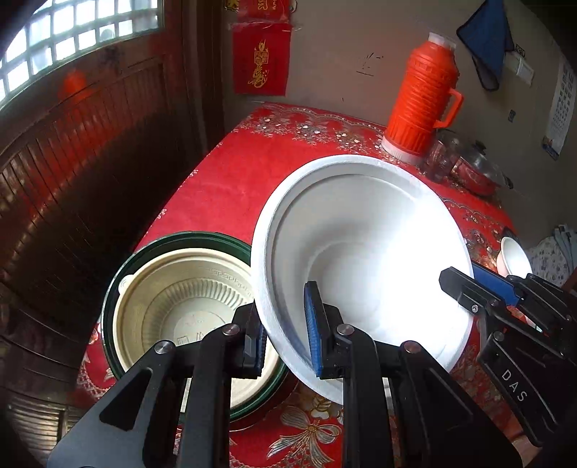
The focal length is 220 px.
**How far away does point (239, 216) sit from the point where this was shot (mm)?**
Point (239, 216) appears at a camera distance of 322 mm.

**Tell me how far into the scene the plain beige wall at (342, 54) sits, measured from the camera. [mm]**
Relative to the camera, the plain beige wall at (342, 54) sits at a depth of 470 mm.

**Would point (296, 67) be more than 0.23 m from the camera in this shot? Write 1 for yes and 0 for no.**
1

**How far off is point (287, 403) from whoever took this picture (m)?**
From the lens, point (287, 403) is about 0.178 m away.

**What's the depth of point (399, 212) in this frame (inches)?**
In camera coordinates, point (399, 212) has a depth of 6.1 in.

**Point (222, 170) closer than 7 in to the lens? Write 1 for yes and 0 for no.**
0

